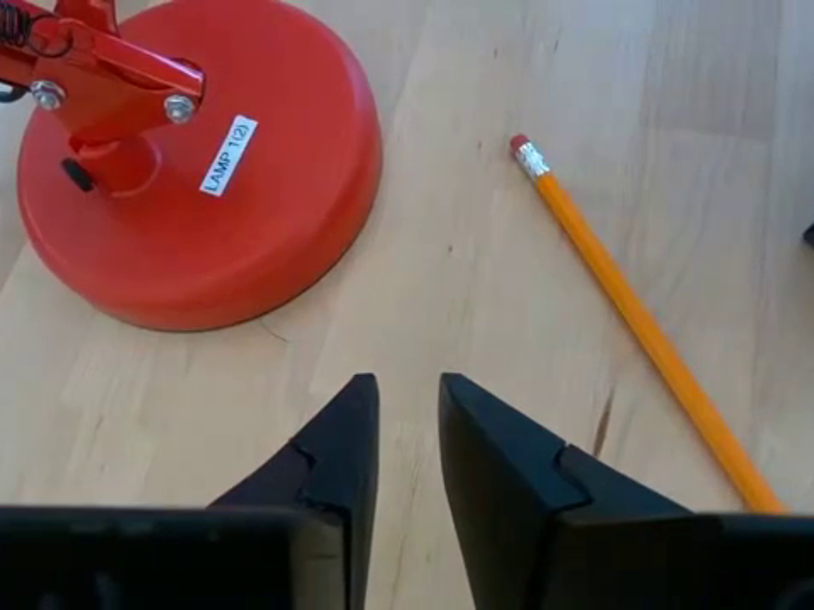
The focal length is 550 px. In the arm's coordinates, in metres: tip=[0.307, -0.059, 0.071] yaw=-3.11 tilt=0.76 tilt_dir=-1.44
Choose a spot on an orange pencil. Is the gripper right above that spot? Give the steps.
Orange pencil: pixel (726, 449)
Where the gripper would land: (401, 461)
Gap right in the image ≈ 0.098 m
Gap up in the image ≈ 0.000 m
Image right, in the arm's axes = (cos(yaw), sin(yaw)) = (cos(-3.11), sin(-3.11)) = (-1.000, -0.032)
Image up, in the arm's axes = (-sin(yaw), cos(yaw)) = (0.032, -1.000)
Move = gap right × image right + gap up × image up = 0.098 × (-1.000, -0.032) + 0.000 × (0.032, -1.000) = (-0.098, -0.003) m
New position = tip + move = (0.307, -0.059) + (-0.098, -0.003) = (0.209, -0.062) m
Distance to move = √((-0.098)² + (-0.003)²) = 0.098 m
Lined up (within 0.02 m)? 0.098 ≥ 0.02, so no
